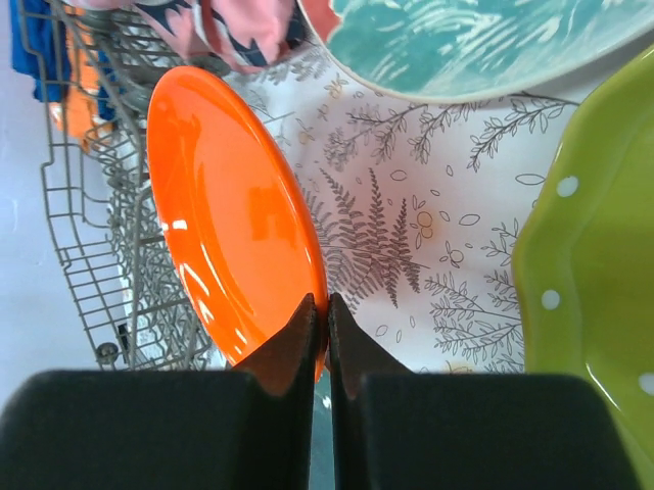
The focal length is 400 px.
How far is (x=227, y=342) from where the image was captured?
0.224 metres

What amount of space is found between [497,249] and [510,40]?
3.19 inches

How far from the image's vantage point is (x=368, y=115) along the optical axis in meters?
0.214

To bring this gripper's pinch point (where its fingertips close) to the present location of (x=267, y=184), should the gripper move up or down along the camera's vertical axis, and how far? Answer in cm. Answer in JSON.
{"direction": "up", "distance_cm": 4.5}

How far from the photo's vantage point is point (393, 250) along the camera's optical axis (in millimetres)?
218

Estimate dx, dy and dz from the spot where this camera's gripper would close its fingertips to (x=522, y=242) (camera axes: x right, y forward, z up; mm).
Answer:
(69, -10, 22)

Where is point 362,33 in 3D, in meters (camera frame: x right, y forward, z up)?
(0.016, 0.179, 0.097)

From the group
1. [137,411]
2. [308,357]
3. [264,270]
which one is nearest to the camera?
[137,411]

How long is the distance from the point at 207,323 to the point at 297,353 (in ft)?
0.520

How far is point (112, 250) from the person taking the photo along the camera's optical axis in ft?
2.325

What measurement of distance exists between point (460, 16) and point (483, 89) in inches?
1.46

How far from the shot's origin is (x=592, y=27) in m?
0.113

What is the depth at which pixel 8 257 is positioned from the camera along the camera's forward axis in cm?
72.0

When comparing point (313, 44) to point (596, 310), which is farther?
point (313, 44)

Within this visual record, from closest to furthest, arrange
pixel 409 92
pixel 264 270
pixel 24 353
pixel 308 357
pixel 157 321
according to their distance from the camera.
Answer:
pixel 308 357, pixel 409 92, pixel 264 270, pixel 157 321, pixel 24 353

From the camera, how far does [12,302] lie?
0.738m

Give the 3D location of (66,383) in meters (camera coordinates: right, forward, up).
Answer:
(-0.022, 0.033, -0.011)

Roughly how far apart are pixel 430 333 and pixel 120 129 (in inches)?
21.65

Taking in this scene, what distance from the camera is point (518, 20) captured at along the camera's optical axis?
0.435 ft

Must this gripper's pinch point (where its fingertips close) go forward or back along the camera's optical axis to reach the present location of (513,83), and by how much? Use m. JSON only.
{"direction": "back", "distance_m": 0.022}

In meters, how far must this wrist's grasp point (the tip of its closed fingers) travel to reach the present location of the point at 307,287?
0.017

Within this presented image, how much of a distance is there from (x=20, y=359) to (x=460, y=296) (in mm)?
892

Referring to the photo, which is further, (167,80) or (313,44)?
(313,44)

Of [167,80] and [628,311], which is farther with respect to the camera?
[167,80]

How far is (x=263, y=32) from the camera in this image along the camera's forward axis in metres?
0.254

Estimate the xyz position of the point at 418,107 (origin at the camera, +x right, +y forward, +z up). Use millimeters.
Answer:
(43, 189, 67)

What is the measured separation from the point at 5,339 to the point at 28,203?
10.23 inches
